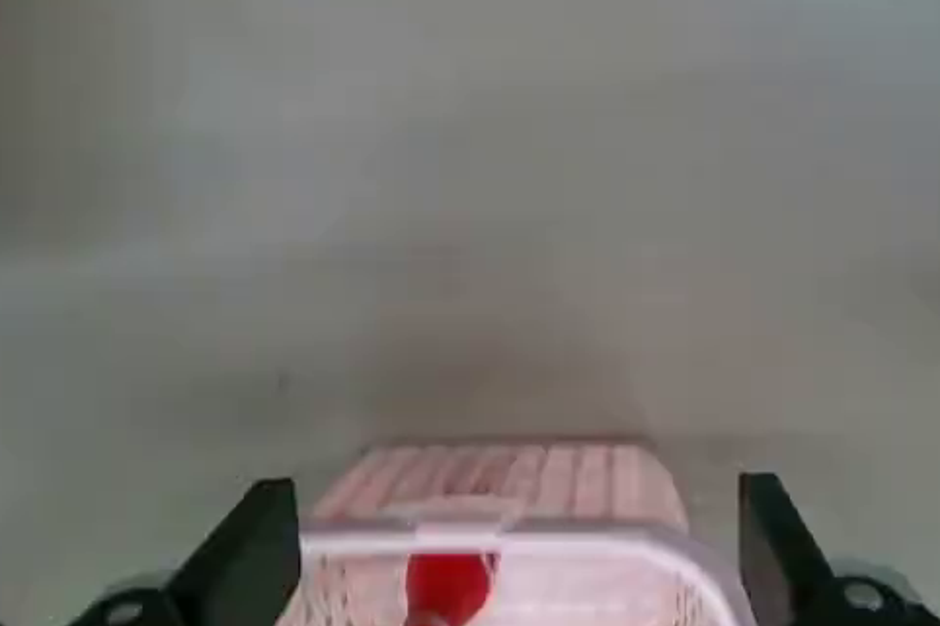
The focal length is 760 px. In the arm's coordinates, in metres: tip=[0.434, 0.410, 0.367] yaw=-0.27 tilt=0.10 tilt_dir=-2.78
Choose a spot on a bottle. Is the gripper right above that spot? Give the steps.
Bottle: pixel (443, 609)
Going straight down, the gripper lands at: (599, 201)
Gap right in the picture ≈ -0.082 m
Gap up in the picture ≈ -0.209 m
Picture right, in the arm's axes = (cos(yaw), sin(yaw)) = (cos(-0.27), sin(-0.27)) = (0.964, -0.267)
Picture up, in the arm's axes = (-sin(yaw), cos(yaw)) = (0.267, 0.964)
Move = gap right × picture right + gap up × picture up = -0.082 × (0.964, -0.267) + (-0.209) × (0.267, 0.964) = (-0.135, -0.180) m
Goal = tip + move = (0.434, 0.410) + (-0.135, -0.180) = (0.299, 0.230) m
Distance to move = √((-0.135)² + (-0.180)²) = 0.225 m
Lined up (within 0.02 m)? 0.225 ≥ 0.02, so no
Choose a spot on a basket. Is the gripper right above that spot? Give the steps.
Basket: pixel (525, 486)
Going straight down, the gripper lands at: (599, 201)
Gap right in the picture ≈ -0.042 m
Gap up in the picture ≈ -0.163 m
Picture right, in the arm's axes = (cos(yaw), sin(yaw)) = (cos(-0.27), sin(-0.27)) = (0.964, -0.267)
Picture up, in the arm's axes = (-sin(yaw), cos(yaw)) = (0.267, 0.964)
Move = gap right × picture right + gap up × picture up = -0.042 × (0.964, -0.267) + (-0.163) × (0.267, 0.964) = (-0.084, -0.146) m
Goal = tip + move = (0.434, 0.410) + (-0.084, -0.146) = (0.350, 0.264) m
Distance to move = √((-0.084)² + (-0.146)²) = 0.168 m
Lined up (within 0.02 m)? 0.168 ≥ 0.02, so no
